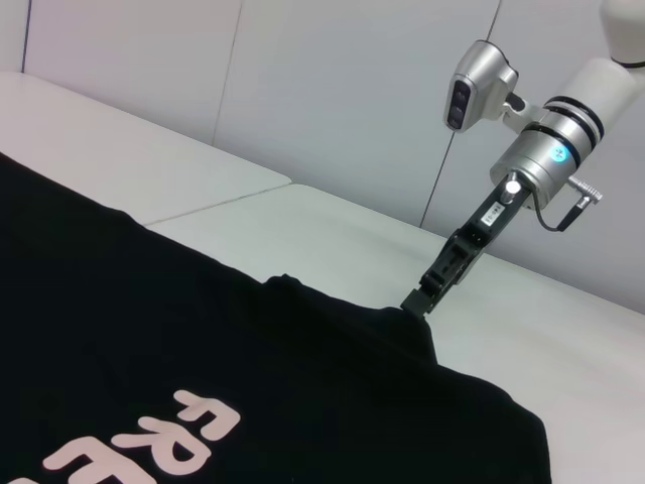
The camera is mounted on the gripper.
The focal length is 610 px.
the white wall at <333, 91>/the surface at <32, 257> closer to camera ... The surface at <32, 257>
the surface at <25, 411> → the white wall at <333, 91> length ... 0.681 m
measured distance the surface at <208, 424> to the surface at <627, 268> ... 0.675 m
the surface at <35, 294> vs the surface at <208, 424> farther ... The surface at <35, 294>
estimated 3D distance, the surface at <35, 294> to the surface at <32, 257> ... 0.059 m
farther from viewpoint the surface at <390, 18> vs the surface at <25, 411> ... The surface at <390, 18>
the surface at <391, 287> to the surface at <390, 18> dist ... 0.414 m
